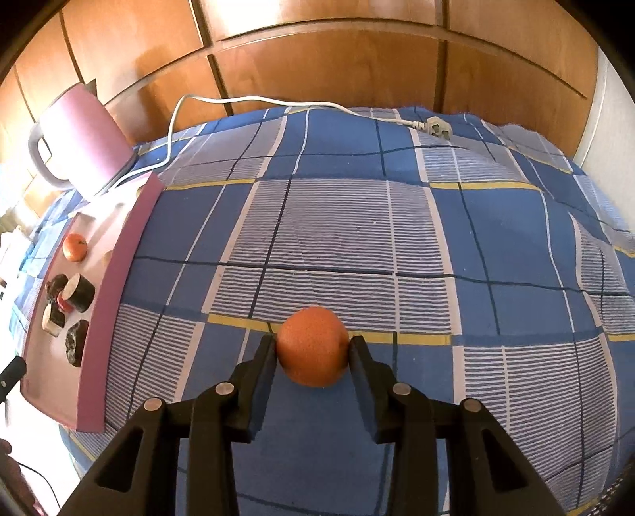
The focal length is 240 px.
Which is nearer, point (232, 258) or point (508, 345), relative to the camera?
point (508, 345)

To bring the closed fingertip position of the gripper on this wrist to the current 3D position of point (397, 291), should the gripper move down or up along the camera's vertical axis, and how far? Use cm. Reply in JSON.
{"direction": "up", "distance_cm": 2.7}

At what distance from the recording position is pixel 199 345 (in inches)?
5.83

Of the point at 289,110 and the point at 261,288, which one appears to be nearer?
the point at 261,288

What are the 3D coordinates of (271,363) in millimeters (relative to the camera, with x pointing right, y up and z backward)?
(-17, -36, -97)

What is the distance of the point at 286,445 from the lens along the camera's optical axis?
10.9 cm

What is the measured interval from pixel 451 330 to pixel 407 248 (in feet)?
0.229

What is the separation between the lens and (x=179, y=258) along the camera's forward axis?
19.5 cm

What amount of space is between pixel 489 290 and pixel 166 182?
37.3cm

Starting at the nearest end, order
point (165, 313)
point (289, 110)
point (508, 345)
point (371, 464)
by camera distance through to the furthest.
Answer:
point (371, 464) < point (508, 345) < point (165, 313) < point (289, 110)

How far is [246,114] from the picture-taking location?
1.112 ft

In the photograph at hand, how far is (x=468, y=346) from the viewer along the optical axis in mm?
126

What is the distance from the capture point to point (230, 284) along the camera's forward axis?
0.572ft

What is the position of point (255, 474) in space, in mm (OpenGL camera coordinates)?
(-31, -109, -99)

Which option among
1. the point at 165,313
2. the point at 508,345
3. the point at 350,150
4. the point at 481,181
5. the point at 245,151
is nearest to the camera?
the point at 508,345

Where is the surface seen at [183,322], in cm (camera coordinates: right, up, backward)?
(-9.5, -3.4, -15.9)

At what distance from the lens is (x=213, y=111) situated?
0.369 meters

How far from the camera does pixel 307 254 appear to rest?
0.594ft

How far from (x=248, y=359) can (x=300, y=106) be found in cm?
35.6

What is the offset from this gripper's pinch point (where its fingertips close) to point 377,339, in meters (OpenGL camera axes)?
(0.038, -0.001, -0.010)

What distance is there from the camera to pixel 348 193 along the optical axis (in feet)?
0.695

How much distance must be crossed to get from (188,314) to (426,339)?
0.538 ft

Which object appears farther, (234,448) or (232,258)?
(232,258)

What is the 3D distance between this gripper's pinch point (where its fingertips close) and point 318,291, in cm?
4.3

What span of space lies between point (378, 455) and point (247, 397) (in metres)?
0.086

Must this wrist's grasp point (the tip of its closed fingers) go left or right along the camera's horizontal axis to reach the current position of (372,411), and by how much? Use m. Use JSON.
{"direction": "right", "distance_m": 0.017}

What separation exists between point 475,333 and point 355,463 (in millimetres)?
107
